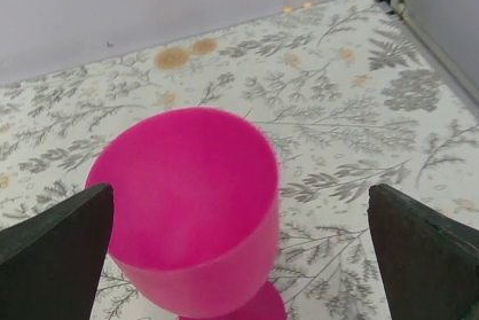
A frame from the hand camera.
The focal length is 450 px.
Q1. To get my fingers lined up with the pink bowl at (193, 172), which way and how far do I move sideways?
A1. left by 1.0 inches

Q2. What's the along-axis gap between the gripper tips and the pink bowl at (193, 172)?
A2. about 2.2 inches

